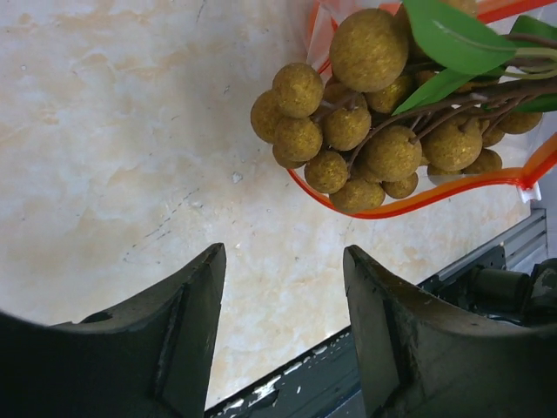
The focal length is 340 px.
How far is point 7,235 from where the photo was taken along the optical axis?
17.9 cm

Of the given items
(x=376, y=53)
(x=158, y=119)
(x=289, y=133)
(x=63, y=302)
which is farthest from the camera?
(x=158, y=119)

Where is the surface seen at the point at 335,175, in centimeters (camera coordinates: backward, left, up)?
(-16.2, -2.5, 1.6)

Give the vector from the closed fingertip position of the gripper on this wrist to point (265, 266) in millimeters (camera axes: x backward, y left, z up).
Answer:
(-128, 16, -27)

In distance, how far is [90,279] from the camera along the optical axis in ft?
0.664

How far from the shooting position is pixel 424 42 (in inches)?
4.42

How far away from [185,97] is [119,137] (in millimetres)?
53

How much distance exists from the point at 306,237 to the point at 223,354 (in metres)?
0.118

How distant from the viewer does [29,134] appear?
0.183 meters

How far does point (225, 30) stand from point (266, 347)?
25.0cm

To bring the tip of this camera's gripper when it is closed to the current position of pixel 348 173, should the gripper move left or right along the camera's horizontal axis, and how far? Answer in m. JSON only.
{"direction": "right", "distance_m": 0.032}

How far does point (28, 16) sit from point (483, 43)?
22.2 centimetres

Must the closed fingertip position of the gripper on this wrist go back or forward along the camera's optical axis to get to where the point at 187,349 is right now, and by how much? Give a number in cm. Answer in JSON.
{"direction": "back", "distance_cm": 5.5}

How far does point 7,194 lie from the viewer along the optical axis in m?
0.178

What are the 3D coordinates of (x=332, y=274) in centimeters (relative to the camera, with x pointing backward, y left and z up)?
(-32.2, -4.7, -6.2)

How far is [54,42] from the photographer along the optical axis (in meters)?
0.189

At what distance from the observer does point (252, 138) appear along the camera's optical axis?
0.267 meters

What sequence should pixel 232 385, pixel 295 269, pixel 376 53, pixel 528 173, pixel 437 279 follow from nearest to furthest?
pixel 376 53, pixel 528 173, pixel 232 385, pixel 295 269, pixel 437 279

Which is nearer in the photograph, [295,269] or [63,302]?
[63,302]

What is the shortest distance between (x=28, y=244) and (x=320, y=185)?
162mm

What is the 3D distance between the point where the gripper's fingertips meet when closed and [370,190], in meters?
0.057

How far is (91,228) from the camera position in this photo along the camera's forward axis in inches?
7.97

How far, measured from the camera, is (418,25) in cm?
10.8

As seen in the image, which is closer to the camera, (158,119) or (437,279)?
(158,119)

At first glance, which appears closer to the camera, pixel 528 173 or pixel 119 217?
pixel 528 173

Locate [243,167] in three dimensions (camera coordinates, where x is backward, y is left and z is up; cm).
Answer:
(-26.3, 3.1, 3.2)
